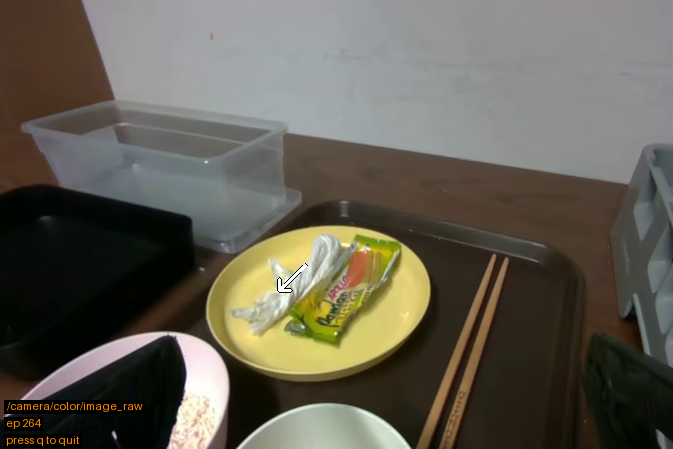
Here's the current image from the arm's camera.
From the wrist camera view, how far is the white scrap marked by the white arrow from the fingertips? It measures 0.280 meters.
